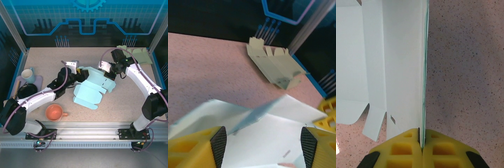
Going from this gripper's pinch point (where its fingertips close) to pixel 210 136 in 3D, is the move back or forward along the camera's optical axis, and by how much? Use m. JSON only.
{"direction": "back", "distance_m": 0.017}

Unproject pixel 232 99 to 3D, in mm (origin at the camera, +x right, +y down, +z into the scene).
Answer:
(-53, 44, 386)

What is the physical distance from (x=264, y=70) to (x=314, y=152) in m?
0.455

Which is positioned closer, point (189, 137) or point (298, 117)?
point (189, 137)

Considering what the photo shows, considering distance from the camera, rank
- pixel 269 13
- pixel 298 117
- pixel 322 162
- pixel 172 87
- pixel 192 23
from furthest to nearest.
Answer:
pixel 269 13, pixel 192 23, pixel 172 87, pixel 298 117, pixel 322 162

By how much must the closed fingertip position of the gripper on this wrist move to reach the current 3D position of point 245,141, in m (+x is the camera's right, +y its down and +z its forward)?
(-0.016, 0.040, 0.081)

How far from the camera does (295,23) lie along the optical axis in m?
0.664

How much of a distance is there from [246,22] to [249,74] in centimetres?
21.5

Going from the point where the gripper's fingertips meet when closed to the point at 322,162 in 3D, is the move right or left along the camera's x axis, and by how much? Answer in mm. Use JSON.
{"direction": "right", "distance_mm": 26}

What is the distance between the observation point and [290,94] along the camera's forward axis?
0.520 metres

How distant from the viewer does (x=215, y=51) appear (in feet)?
1.594

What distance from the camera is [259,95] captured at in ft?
1.448

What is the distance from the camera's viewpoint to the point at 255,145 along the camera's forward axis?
0.612 feet

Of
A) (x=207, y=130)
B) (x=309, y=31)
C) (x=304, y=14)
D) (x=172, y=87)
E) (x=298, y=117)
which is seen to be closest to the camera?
(x=207, y=130)

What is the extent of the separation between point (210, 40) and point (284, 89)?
13.21 inches

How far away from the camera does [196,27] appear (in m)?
0.472

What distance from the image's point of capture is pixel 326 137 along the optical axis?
2.75 inches

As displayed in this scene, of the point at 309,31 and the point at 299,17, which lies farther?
the point at 309,31

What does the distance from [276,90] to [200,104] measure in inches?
10.54

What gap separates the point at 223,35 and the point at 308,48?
460mm

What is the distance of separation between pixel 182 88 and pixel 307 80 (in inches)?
21.01

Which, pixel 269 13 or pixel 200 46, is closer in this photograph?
pixel 200 46

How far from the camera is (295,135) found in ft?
0.699

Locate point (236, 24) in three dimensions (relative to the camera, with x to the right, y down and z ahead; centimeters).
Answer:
(-5.8, -23.0, 53.0)

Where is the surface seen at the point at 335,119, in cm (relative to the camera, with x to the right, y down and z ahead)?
(10.8, 4.6, 16.8)

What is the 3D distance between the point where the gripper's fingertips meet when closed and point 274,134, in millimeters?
104

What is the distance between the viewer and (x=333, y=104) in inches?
6.95
